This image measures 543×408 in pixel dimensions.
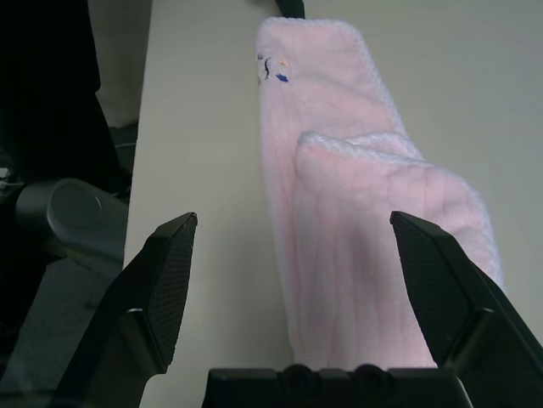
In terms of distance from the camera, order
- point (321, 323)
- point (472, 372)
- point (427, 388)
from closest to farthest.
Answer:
point (427, 388)
point (472, 372)
point (321, 323)

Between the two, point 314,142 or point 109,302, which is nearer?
point 109,302

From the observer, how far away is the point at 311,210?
0.228 m

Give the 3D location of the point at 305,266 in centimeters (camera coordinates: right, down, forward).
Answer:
(2.4, 4.0, 21.3)

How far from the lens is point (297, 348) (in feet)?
0.630

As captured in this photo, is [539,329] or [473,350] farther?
[539,329]

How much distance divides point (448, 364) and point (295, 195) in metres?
0.161

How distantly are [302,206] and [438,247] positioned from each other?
138mm

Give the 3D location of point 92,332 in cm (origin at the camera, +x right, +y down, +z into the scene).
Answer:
(-3.8, 2.8, 7.1)

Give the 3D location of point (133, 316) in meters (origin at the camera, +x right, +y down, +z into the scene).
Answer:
(-0.031, 0.026, 0.077)

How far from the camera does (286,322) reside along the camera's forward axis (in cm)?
19.9

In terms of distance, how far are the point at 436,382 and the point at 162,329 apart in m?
0.064

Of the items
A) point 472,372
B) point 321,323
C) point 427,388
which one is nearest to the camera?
point 427,388

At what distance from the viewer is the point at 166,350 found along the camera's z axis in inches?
3.53

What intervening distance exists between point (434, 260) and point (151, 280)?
3.10 inches

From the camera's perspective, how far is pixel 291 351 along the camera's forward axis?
0.631 feet

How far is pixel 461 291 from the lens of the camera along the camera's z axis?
3.21 inches

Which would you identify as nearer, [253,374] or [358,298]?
[253,374]

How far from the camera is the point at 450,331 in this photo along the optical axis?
85mm

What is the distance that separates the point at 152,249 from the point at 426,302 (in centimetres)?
8.3

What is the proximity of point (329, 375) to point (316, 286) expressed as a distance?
145mm

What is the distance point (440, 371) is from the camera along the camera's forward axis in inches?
2.48

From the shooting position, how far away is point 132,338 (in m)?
0.079
